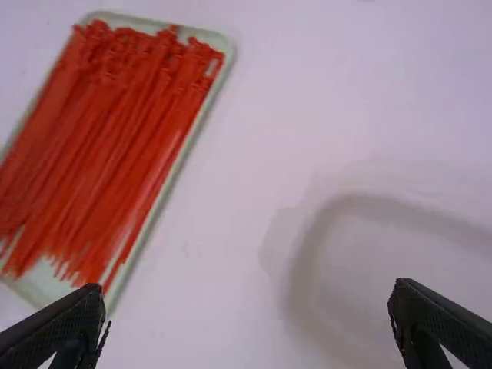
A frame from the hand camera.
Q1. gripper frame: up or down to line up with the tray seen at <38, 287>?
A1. down

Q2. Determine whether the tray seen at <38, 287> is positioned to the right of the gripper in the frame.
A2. No.

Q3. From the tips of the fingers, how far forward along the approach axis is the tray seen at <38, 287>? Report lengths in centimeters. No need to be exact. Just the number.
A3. 18

